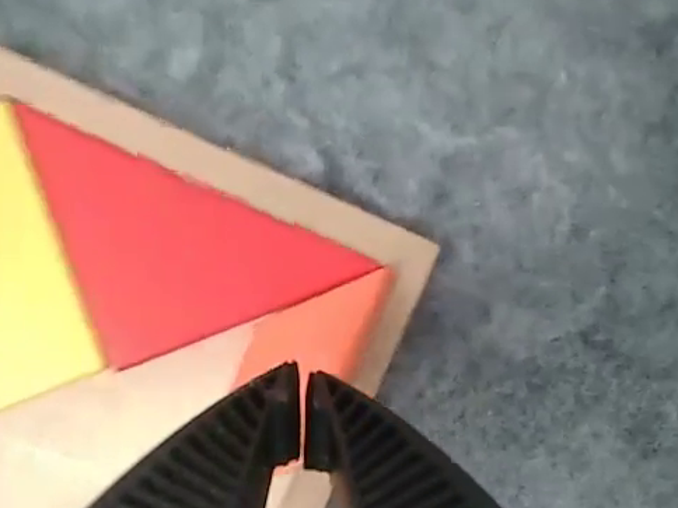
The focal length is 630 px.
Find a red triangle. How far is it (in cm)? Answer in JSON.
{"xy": [178, 263], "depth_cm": 15.5}
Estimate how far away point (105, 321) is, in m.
0.155
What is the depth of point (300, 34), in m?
0.164
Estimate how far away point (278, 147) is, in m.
0.165
